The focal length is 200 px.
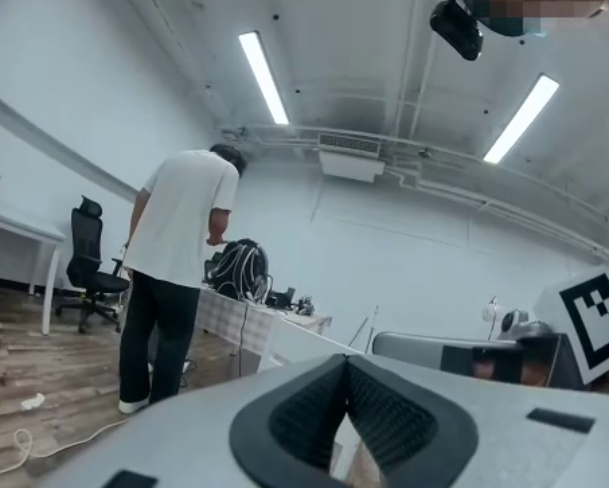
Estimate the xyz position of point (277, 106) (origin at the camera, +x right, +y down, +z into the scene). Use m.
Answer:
(-0.368, -1.616, 2.204)

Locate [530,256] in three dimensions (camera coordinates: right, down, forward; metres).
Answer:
(3.884, 0.146, 2.197)

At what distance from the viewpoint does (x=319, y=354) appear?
470 mm

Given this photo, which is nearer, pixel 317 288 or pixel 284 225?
pixel 317 288

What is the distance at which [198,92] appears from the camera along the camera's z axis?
2.49 m

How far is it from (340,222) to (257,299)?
226.4 centimetres

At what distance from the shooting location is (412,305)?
261.4cm

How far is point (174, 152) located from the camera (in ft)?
8.62

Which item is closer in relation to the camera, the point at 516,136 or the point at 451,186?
the point at 516,136

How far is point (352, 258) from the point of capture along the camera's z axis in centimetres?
304.6

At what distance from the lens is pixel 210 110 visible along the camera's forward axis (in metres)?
2.88

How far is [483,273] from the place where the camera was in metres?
2.41

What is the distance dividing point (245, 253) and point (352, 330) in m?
2.15

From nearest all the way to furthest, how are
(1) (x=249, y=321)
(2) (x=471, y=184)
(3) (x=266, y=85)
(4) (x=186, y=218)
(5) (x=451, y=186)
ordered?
(4) (x=186, y=218) < (1) (x=249, y=321) < (3) (x=266, y=85) < (5) (x=451, y=186) < (2) (x=471, y=184)

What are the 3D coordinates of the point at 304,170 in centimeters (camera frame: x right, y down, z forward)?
(-2.5, -137.7, 371.2)

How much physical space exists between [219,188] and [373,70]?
2.33 meters

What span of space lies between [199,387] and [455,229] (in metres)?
3.80

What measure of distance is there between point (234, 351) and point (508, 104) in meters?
4.56

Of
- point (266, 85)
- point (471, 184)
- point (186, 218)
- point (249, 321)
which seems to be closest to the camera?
point (186, 218)

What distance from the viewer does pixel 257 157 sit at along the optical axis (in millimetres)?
3972

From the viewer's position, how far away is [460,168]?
2455 millimetres

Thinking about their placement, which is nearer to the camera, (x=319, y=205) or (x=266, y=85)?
(x=266, y=85)

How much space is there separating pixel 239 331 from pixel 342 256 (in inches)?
86.95
